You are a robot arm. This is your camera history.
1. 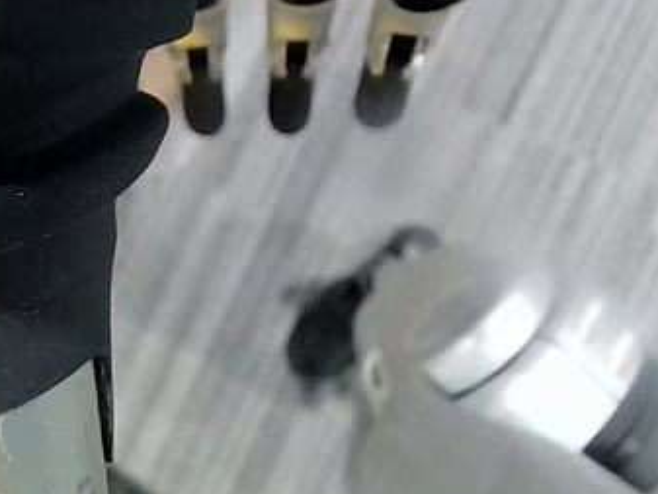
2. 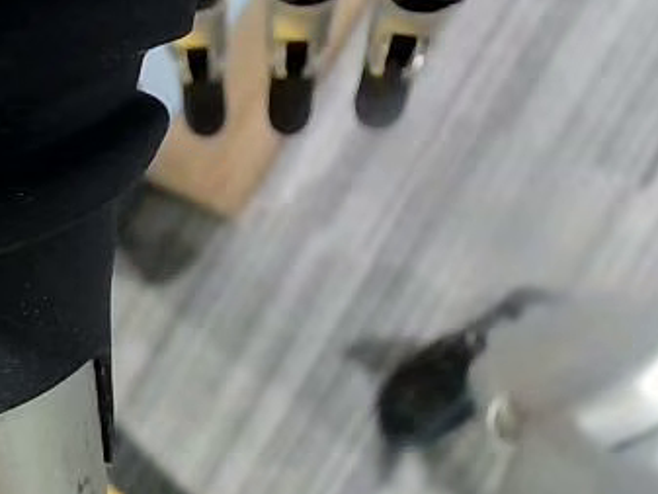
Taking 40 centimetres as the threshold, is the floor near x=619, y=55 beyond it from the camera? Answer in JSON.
{"value": true}
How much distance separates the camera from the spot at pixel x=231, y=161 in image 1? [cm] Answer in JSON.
{"value_cm": 62.1}
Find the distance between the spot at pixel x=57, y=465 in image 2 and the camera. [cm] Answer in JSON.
{"value_cm": 8.1}
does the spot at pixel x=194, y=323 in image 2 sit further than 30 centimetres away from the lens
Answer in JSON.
{"value": true}
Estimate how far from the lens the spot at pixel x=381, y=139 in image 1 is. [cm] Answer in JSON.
{"value_cm": 61.7}
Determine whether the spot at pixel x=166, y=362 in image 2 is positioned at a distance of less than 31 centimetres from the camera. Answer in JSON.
{"value": false}
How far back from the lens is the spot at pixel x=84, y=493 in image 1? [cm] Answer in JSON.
{"value_cm": 8.6}
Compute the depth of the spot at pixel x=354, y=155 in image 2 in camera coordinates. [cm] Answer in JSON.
{"value_cm": 65.0}
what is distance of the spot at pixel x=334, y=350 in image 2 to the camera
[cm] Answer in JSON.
{"value_cm": 64.1}
